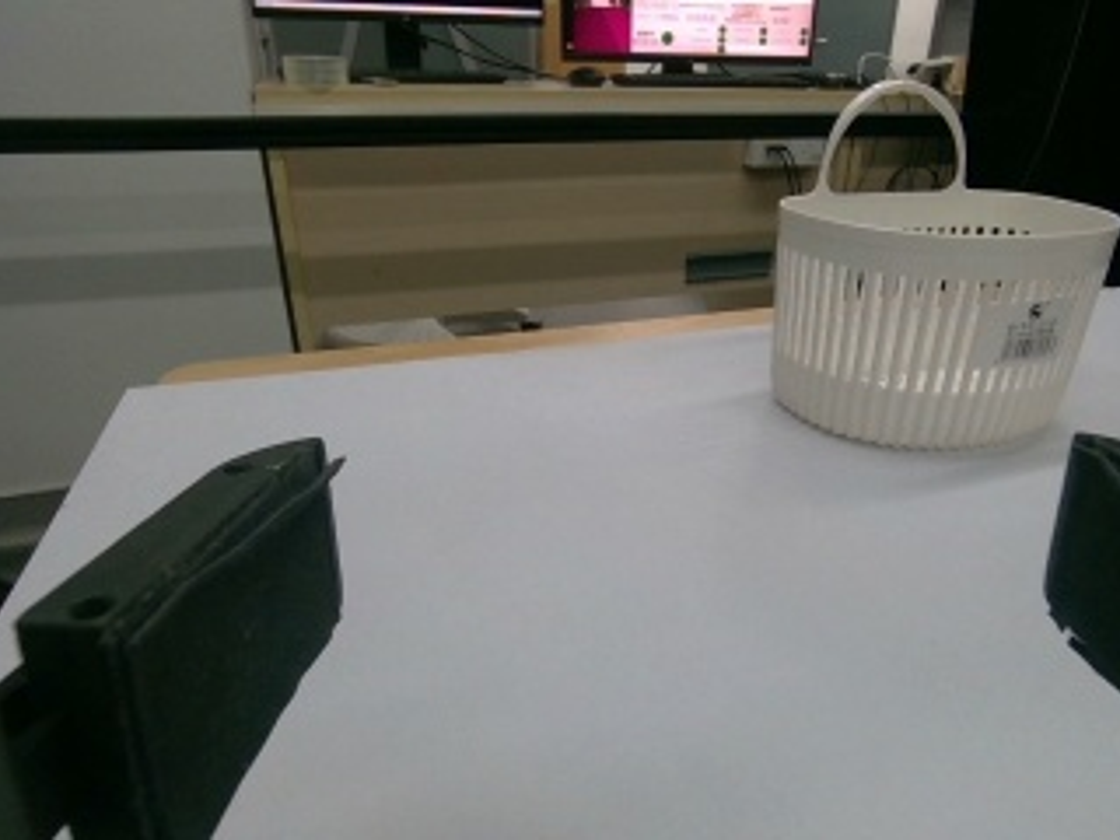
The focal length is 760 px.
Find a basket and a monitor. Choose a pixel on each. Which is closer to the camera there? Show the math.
Basket: at (936, 285), depth ≈ 31.0 cm
Monitor: at (673, 33), depth ≈ 172.4 cm
Comparison: 31.0 < 172.4
Closer to the camera: basket
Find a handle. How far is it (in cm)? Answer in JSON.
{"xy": [894, 85], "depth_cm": 37.6}
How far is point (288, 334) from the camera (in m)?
1.379
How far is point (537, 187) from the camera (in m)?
1.445
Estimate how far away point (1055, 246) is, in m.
0.307
